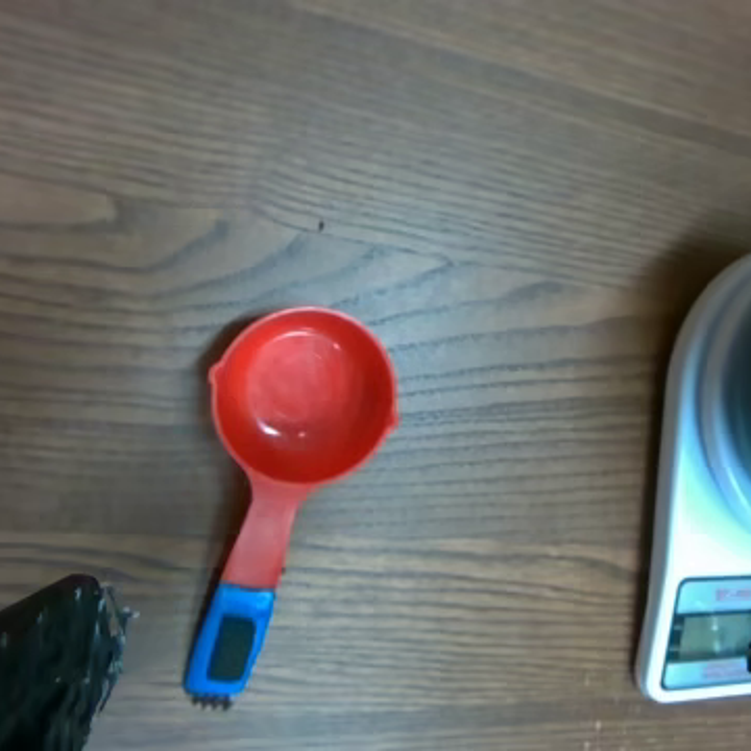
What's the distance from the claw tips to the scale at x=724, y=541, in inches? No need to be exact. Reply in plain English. The distance separating the scale at x=724, y=541 from the fingertips is 10 inches.
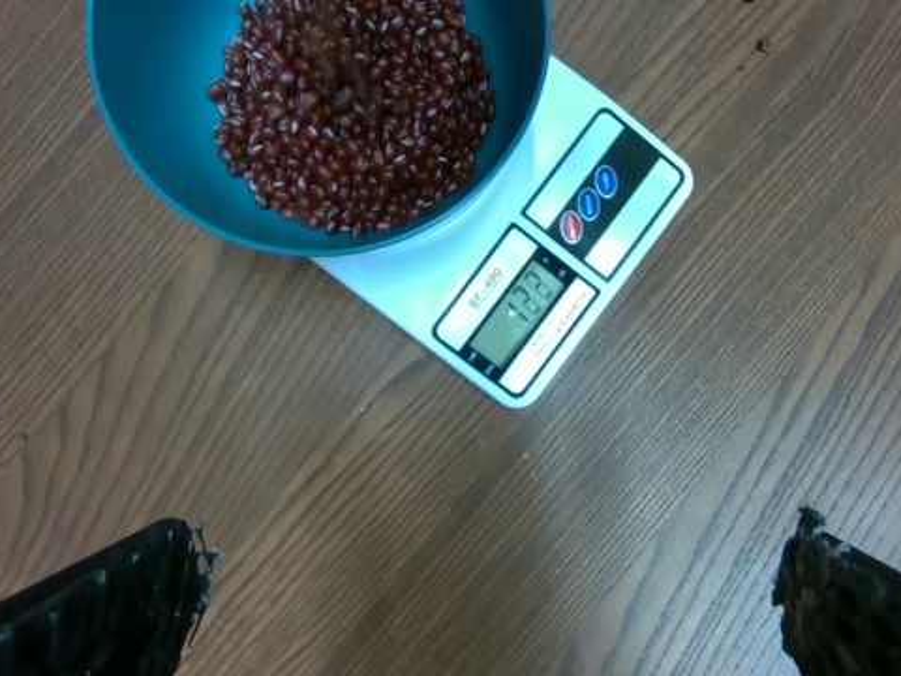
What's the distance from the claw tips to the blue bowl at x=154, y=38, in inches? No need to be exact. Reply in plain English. The distance separating the blue bowl at x=154, y=38 from the fingertips is 10 inches.
